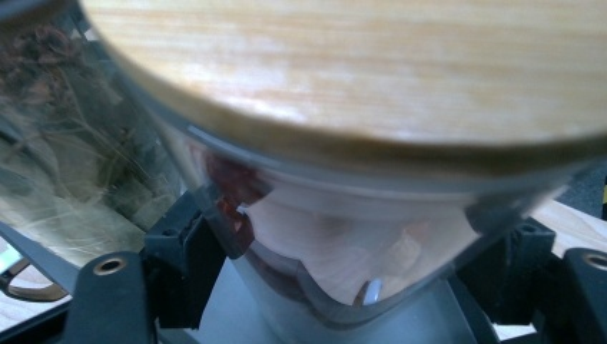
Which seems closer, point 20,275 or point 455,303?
point 455,303

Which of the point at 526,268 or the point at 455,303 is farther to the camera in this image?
the point at 455,303

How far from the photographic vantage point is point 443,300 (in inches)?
6.94

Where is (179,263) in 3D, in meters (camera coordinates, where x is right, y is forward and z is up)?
(-0.027, 0.069, -0.020)

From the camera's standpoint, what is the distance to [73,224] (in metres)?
0.117

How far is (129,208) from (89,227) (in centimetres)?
1.6

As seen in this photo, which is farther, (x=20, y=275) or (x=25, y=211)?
(x=20, y=275)

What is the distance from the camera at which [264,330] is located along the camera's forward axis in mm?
164

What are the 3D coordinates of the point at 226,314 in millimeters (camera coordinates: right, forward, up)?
(-41, 168, -77)

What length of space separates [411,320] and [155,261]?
150mm

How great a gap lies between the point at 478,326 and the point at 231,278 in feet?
0.447

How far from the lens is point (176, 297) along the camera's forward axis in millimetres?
71

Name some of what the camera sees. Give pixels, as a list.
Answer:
- round wooden lid (372,65)

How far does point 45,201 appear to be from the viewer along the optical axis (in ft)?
0.343

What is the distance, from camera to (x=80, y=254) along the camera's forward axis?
0.407 ft

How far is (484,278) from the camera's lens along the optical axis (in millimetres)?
79

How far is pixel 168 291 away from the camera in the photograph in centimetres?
7.0
